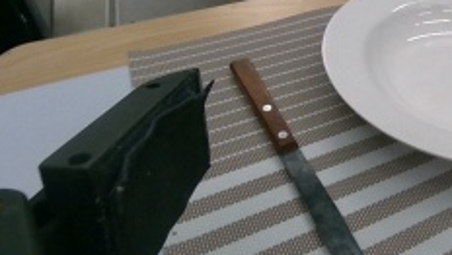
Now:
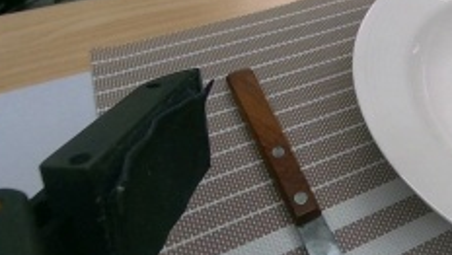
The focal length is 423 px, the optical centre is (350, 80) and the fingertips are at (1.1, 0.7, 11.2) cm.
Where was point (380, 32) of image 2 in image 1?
[343, 30]
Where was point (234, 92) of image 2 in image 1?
[236, 74]
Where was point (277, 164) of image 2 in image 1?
[266, 115]
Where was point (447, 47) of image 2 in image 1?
[395, 40]
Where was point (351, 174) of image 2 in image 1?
[324, 124]
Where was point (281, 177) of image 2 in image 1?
[268, 123]
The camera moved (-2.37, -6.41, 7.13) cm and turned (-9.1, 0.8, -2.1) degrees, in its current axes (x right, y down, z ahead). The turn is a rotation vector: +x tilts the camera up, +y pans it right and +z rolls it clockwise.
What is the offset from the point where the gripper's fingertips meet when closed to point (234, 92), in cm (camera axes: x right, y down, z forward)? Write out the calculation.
Match in image 1: (236, 74)
Lens distortion: small
Without the rotation = (236, 74) rotated by (9.1, -0.8, 2.1) degrees = (229, 2)
Parallax in y = 2 - 92 = -90 px
Pixels from centre = 2 - 80 = -78 px
Depth = (focal length * move down - pixels from centre * move ahead) / parallax = (423 * (-6.41) - (-78) * 7.13) / (-90) = (-2711.43 - (-556.14)) / (-90) = -2155.29 / (-90) = 23.9 cm
Right of the camera = (x - centre x) * depth / focal length = (234 - 350) * 23.9 / 423 = -6.6 cm
Down from the camera = (y - centre y) * depth / focal length = (92 - 80) * 23.9 / 423 = 0.7 cm
Offset = (right, down, depth) - fingertips = (-6.6, 0.7, 23.9) - (1.1, 0.7, 11.2) = (-7.7, 0.0, 12.7) cm
Between the fingers? no
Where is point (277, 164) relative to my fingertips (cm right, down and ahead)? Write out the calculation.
Match in image 1: (266, 115)
Lens distortion: small
Without the rotation = (266, 115) rotated by (9.1, -0.8, 2.1) degrees = (260, 44)
Parallax in y = 44 - 164 = -120 px
Pixels from centre = 44 - 80 = -36 px
Depth = (focal length * move down - pixels from centre * move ahead) / parallax = (423 * (-6.41) - (-36) * 7.13) / (-120) = (-2711.43 - (-256.68)) / (-120) = -2454.75 / (-120) = 20.5 cm
Right of the camera = (x - centre x) * depth / focal length = (277 - 350) * 20.5 / 423 = -3.5 cm
Down from the camera = (y - centre y) * depth / focal length = (164 - 80) * 20.5 / 423 = 4.1 cm
Offset = (right, down, depth) - fingertips = (-3.5, 4.1, 20.5) - (1.1, 0.7, 11.2) = (-4.6, 3.4, 9.3) cm
Between the fingers? no
